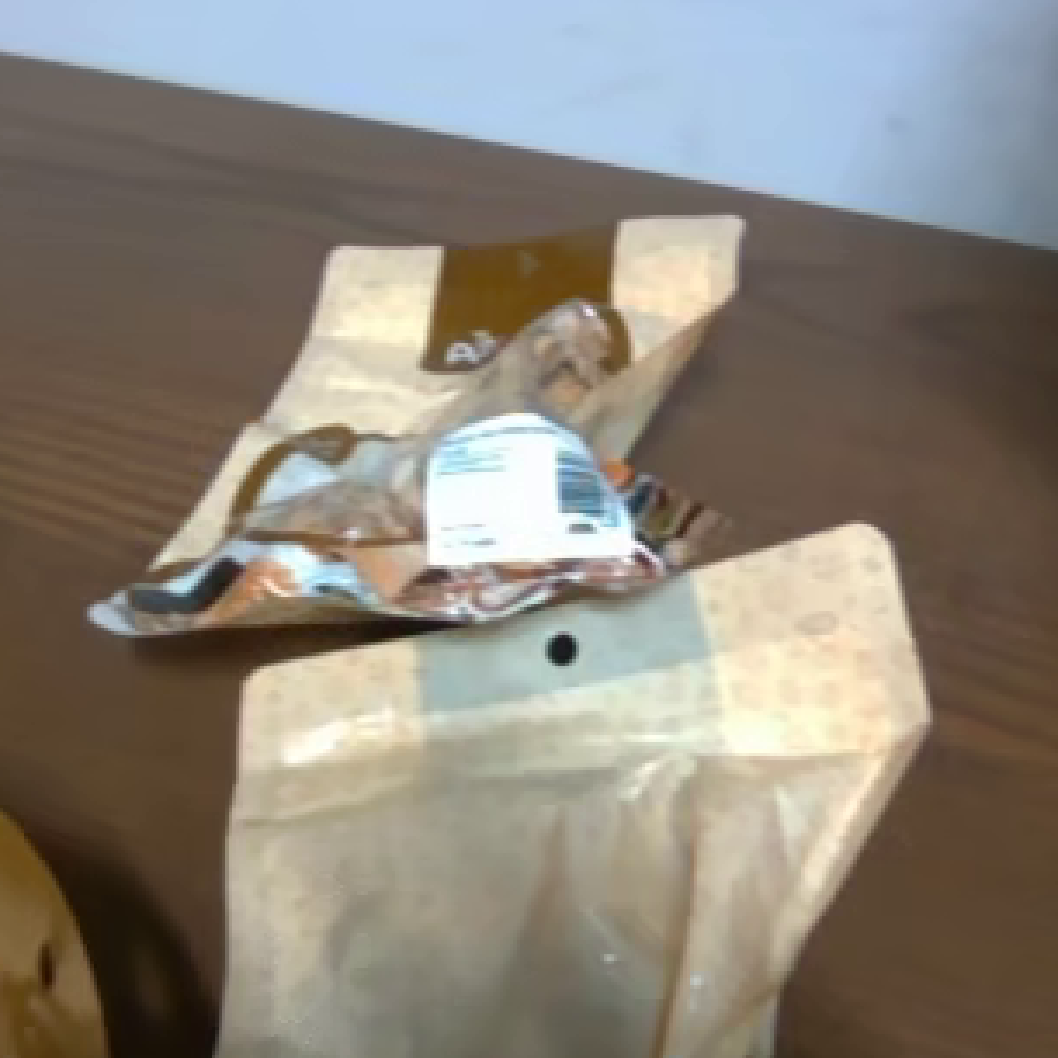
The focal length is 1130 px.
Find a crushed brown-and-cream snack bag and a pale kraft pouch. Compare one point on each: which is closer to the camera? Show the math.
Crushed brown-and-cream snack bag: pixel (424, 494), depth ≈ 28.5 cm
Pale kraft pouch: pixel (549, 841), depth ≈ 20.7 cm
Comparison: 20.7 < 28.5
Answer: pale kraft pouch
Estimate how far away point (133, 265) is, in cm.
44.8
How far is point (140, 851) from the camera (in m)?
0.249
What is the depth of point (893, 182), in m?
0.538
